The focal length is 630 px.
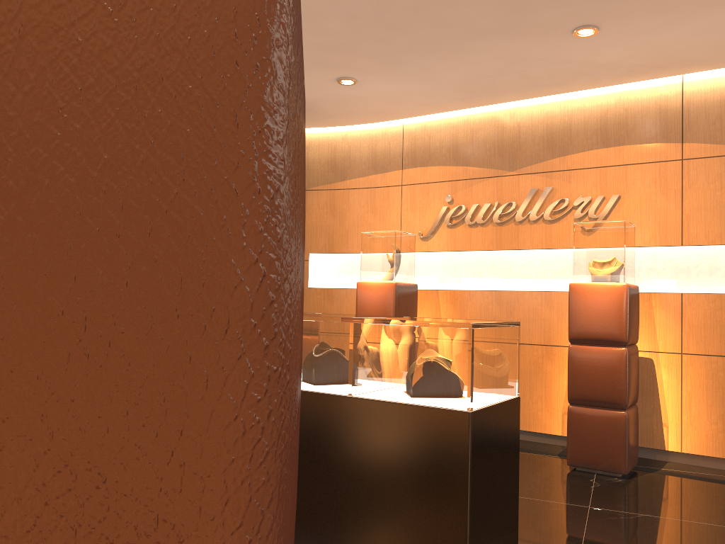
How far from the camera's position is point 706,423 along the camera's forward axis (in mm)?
5207

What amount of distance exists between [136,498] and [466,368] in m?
2.50

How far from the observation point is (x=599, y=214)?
5.73 metres

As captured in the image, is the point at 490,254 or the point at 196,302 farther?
the point at 490,254

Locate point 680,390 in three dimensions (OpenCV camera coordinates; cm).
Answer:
(270, 101, 533)

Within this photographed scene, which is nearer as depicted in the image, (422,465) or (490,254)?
(422,465)

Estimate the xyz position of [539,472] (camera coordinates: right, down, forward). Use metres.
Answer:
(1.39, 1.57, 4.92)

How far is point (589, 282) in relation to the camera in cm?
504

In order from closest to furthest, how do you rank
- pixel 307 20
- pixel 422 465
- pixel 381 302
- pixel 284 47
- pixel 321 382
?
1. pixel 284 47
2. pixel 422 465
3. pixel 321 382
4. pixel 307 20
5. pixel 381 302

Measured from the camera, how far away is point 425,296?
22.0 ft

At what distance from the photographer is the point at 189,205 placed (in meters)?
0.26

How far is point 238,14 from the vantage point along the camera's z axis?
0.27 m

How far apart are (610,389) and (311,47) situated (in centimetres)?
357

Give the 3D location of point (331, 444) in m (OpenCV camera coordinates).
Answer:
(-0.15, 0.83, 3.03)

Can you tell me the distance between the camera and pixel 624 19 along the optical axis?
437 centimetres

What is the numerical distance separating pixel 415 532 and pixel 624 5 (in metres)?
3.56

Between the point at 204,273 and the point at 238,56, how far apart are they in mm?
94

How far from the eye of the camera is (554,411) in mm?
5898

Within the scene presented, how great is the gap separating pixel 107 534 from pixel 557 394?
606cm

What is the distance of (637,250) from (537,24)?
2.26 m

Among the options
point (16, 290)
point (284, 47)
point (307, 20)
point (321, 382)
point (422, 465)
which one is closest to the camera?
point (16, 290)

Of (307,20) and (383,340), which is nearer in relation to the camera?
(383,340)

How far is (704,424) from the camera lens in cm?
522
